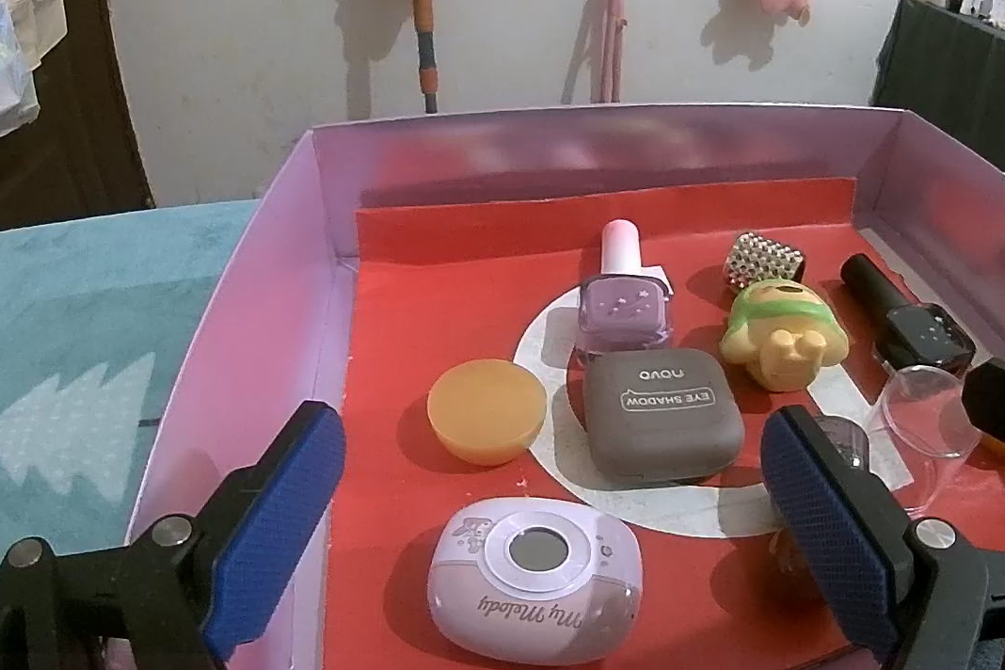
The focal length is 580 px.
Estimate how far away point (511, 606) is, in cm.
11.0
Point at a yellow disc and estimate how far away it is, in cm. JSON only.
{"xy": [484, 406], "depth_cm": 17.7}
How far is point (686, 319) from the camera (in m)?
0.236
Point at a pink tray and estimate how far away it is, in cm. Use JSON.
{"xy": [269, 346], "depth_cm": 16.4}
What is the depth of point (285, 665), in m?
0.109
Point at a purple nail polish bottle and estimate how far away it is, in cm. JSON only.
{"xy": [625, 308], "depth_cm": 21.1}
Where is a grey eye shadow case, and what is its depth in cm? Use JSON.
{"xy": [661, 409], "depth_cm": 17.1}
